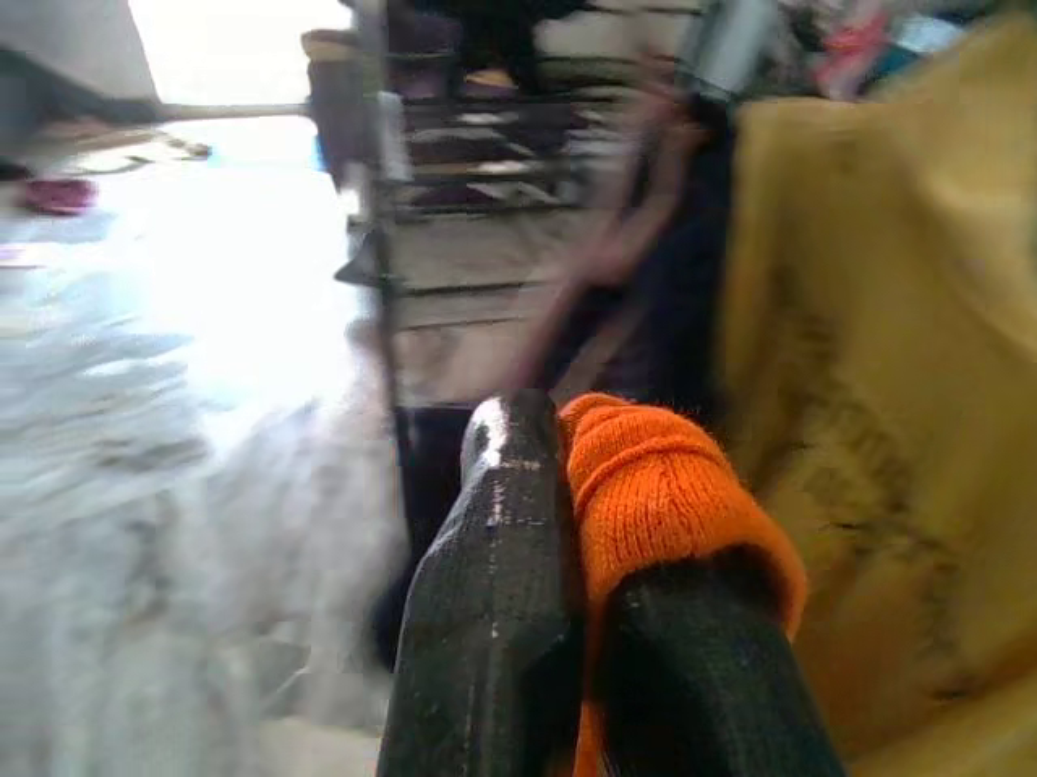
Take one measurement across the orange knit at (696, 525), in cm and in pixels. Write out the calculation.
Real size ~ 1.8 cm
Edge pixels: (579, 538), (767, 518)
Apparent size = sqrt((767 - 579)**2 + (538 - 518)**2) = 189 px
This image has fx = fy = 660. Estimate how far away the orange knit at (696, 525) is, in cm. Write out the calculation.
Distance = focal length * real size / apparent size = 660 * 1.8 / 189 = 6.3 cm
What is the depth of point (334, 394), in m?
1.237
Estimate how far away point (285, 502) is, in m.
1.034
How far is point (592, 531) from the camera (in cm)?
6.4
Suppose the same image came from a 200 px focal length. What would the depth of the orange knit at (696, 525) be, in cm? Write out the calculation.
Distance = focal length * real size / apparent size = 200 * 1.8 / 189 = 1.9 cm
